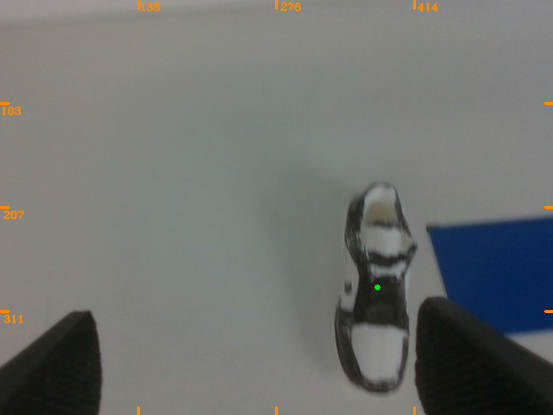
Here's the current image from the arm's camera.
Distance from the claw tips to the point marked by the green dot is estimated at 26 centimeters.
